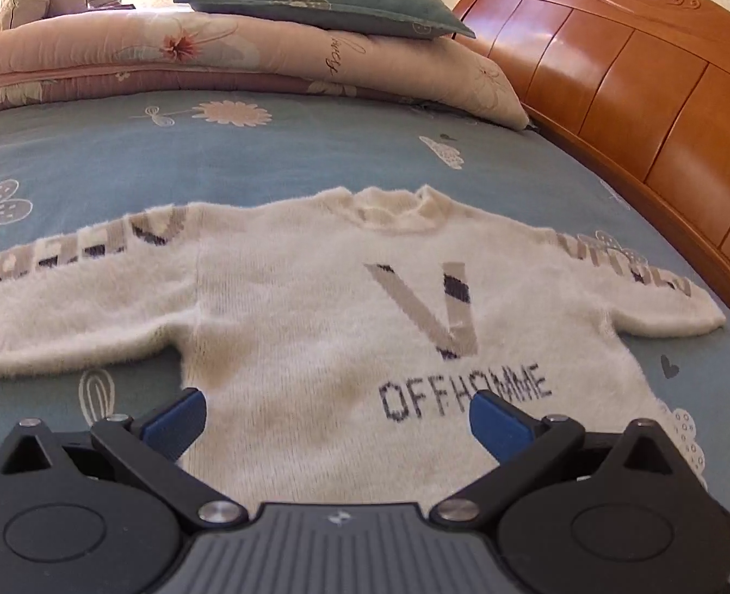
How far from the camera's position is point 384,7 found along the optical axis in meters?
0.78

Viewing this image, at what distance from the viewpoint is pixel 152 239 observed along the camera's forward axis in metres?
0.33

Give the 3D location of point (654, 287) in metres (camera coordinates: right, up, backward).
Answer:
(0.458, 0.015, -0.519)

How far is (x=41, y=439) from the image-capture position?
6.7 centimetres

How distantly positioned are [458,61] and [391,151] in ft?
1.59

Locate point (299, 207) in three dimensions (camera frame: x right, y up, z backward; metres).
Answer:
(-0.070, 0.097, -0.429)

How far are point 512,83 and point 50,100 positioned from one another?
132.9cm

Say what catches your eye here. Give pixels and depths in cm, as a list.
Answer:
- folded quilt [180, 60]: 65.6 cm
- cream sweater [321, 343]: 30.0 cm
- bed [71, 164]: 42.2 cm

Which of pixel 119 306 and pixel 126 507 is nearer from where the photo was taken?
pixel 126 507

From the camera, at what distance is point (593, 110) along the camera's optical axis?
35.48 inches

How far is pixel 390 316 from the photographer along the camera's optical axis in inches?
13.36

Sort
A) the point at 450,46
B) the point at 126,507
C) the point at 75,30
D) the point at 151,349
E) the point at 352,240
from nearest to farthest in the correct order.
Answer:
the point at 126,507, the point at 151,349, the point at 352,240, the point at 75,30, the point at 450,46

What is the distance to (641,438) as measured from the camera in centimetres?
7.8

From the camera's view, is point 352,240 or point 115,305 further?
point 352,240

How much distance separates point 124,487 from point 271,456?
0.18 m

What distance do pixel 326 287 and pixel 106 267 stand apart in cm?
19.3

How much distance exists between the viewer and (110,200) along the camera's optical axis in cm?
38.0

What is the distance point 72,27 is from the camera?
0.52 m
